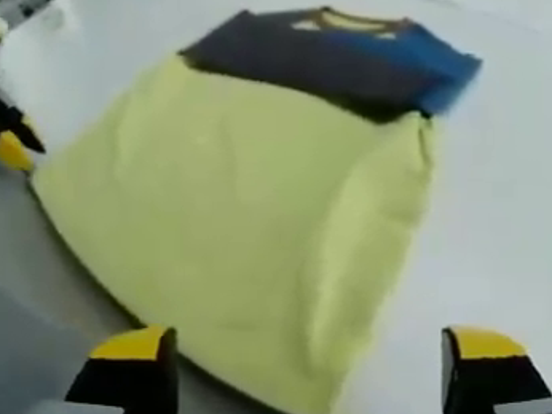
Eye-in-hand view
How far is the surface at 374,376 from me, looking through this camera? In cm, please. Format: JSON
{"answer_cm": 15.9}
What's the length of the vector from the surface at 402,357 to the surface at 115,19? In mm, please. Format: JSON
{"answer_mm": 817}
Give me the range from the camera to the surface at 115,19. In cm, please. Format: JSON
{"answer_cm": 62.8}
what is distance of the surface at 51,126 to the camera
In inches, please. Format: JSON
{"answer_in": 14.9}
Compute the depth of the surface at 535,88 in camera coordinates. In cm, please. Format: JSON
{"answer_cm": 27.2}
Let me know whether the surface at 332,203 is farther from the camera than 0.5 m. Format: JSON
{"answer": false}
